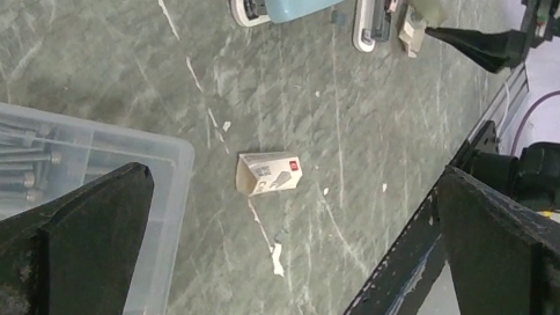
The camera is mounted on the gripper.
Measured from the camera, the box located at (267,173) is 393 mm away.
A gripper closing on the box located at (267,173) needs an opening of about 30 mm.
